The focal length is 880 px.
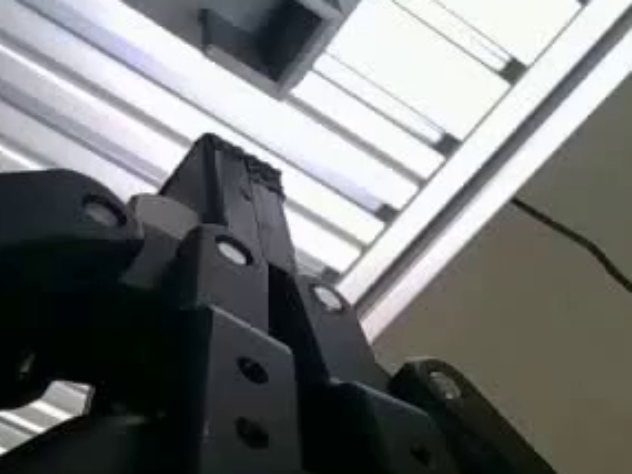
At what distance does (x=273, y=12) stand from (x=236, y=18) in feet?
0.047

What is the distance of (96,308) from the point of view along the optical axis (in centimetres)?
10.3

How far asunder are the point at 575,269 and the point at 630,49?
3.466 feet

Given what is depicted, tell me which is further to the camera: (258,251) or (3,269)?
(258,251)

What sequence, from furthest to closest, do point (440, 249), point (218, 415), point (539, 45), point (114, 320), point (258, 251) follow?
point (440, 249) → point (539, 45) → point (258, 251) → point (114, 320) → point (218, 415)

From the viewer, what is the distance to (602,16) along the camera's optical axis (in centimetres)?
35.8

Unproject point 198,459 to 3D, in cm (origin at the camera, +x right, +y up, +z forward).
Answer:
(-1.0, -1.9, 7.6)

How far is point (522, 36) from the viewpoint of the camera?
0.357 m

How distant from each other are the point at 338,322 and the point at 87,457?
48 millimetres

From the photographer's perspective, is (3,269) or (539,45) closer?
(3,269)

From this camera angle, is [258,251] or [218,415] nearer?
[218,415]

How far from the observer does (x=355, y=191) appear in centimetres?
38.8

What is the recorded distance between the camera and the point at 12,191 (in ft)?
0.324

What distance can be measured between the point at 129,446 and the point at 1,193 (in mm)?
34

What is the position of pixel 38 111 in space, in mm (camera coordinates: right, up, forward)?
(-113, 51, 345)

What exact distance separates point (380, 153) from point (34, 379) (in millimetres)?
284

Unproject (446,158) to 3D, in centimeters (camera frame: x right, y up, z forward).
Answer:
(5.4, 3.4, 38.4)

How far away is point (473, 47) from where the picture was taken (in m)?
0.358

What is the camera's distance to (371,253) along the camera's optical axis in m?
0.403

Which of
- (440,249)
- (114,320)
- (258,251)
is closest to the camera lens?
(114,320)

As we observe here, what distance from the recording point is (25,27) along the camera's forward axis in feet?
1.064

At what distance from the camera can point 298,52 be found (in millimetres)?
303

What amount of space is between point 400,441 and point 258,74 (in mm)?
224
